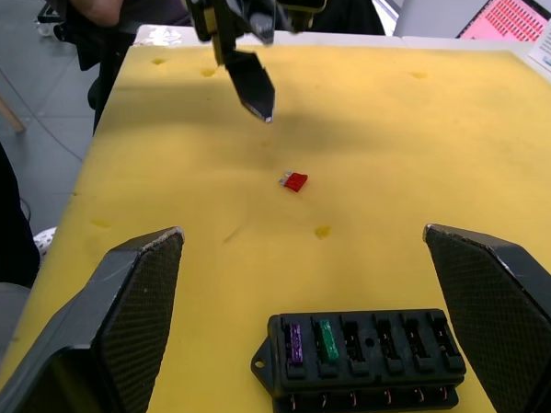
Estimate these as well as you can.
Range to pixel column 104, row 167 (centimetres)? Looks like 28.3 centimetres.
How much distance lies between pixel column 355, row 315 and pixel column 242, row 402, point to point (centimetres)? Around 7.2 centimetres, point to point.
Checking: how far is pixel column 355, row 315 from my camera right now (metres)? 0.187 metres from the camera.
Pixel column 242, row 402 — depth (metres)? 0.179 metres from the camera.
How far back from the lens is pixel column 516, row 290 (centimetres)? It's roughly 6.6 centimetres from the lens.
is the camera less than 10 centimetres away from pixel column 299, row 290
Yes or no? no
